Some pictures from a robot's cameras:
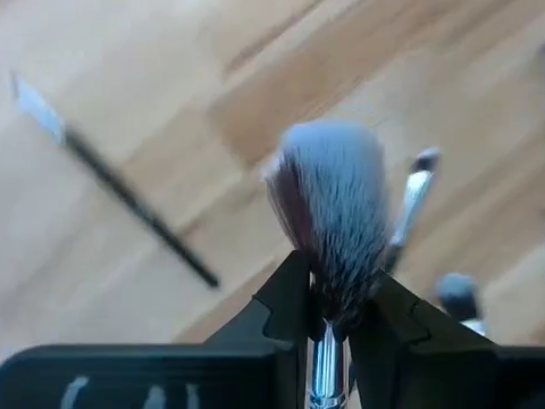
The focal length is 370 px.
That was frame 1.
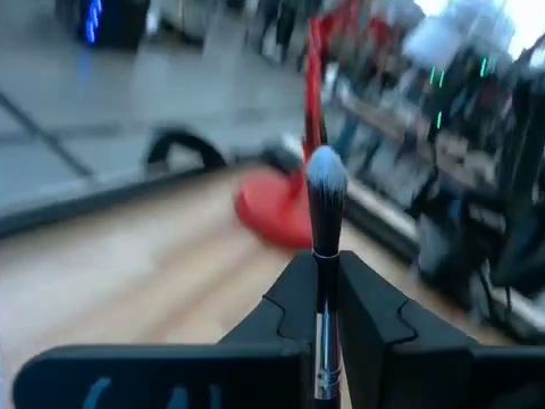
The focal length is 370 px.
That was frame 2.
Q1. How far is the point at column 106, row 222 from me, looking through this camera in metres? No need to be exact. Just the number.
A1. 0.37

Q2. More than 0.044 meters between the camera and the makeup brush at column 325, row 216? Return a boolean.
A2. True

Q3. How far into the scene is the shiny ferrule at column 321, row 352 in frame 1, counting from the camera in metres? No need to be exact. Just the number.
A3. 0.08

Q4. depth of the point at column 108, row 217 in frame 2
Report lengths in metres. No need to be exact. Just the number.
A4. 0.38

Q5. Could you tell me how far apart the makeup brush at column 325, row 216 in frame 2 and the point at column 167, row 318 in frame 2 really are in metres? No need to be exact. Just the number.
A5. 0.26

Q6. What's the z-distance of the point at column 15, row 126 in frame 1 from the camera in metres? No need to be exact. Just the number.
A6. 0.18

